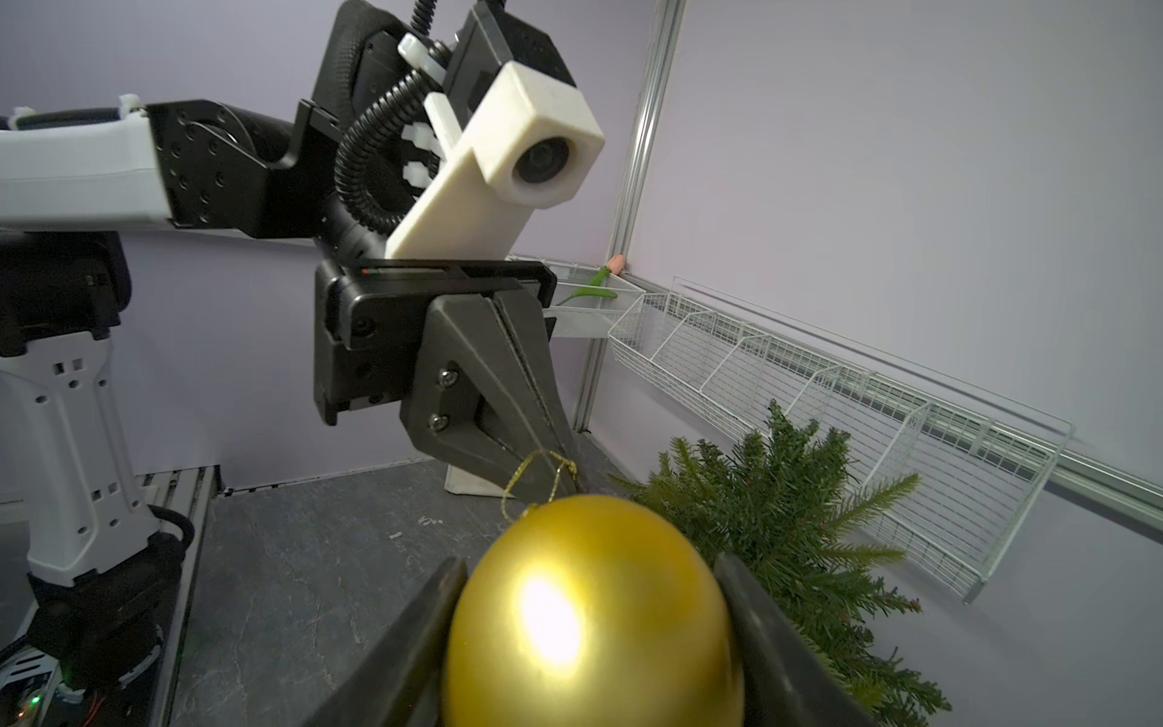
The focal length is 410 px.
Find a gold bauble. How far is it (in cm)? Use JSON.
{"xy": [591, 637], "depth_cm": 6.6}
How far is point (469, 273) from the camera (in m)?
0.162
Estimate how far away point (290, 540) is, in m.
0.588
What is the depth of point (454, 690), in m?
0.070
